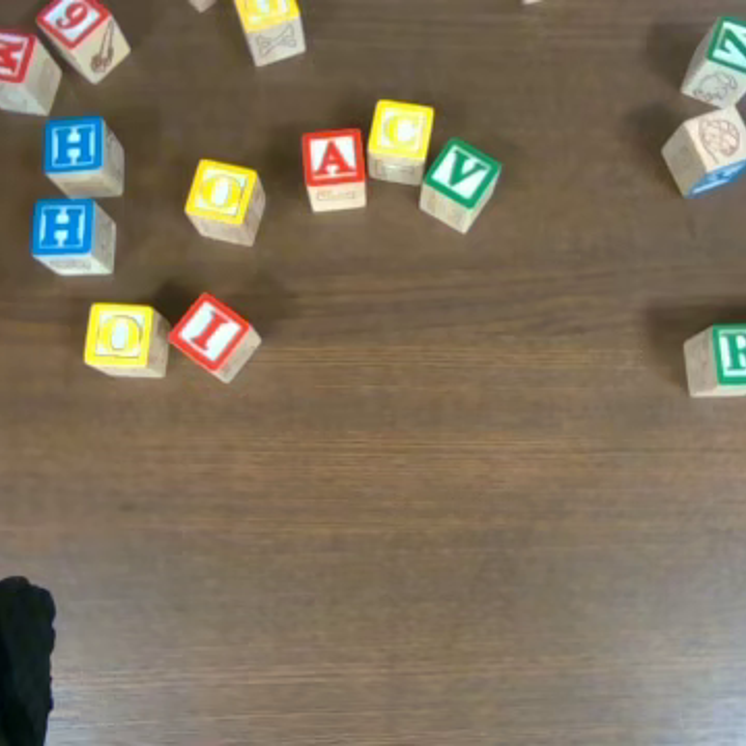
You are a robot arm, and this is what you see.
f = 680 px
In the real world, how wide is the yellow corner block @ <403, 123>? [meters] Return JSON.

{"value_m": 0.030}

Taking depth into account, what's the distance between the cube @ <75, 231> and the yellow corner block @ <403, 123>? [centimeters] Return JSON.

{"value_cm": 17.4}

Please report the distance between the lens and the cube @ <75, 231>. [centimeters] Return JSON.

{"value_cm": 33.4}

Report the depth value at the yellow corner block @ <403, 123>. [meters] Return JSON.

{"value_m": 0.346}

